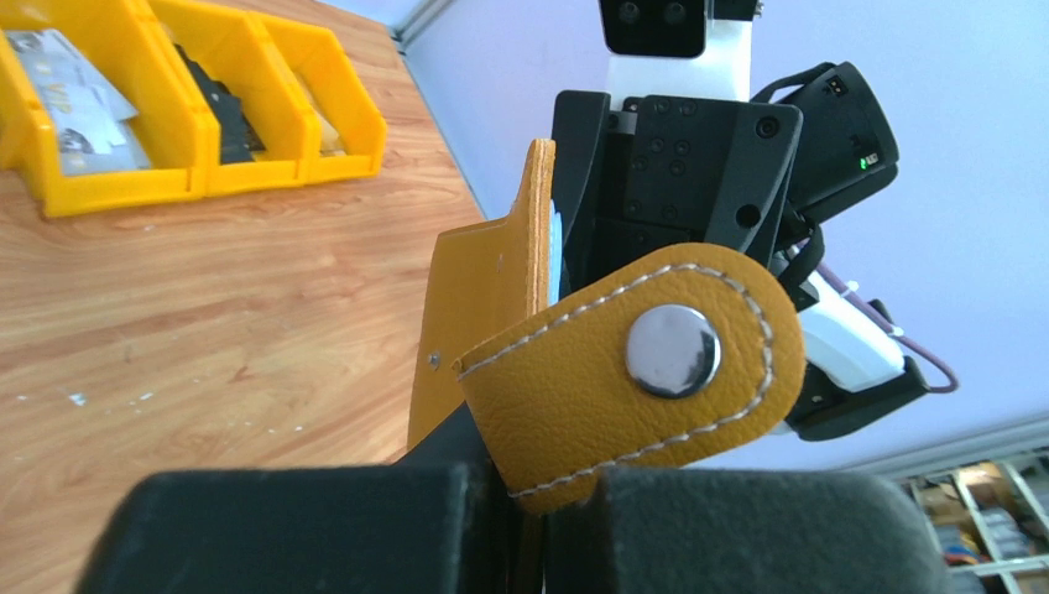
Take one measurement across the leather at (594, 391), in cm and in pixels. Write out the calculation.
True span ≈ 4.3 cm
Edge pixels: (484, 439), (794, 307)
Span in pixels = √((794 − 484)² + (439 − 307)²) = 337 px
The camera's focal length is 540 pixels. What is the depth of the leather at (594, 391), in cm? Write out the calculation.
Depth = focal length × true span ÷ span in pixels = 540 × 4.3 ÷ 337 = 6.9 cm
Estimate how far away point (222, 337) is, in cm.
46.9
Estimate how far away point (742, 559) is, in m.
0.030
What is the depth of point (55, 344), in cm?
37.3
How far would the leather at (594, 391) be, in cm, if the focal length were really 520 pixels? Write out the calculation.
Depth = focal length × true span ÷ span in pixels = 520 × 4.3 ÷ 337 = 6.6 cm
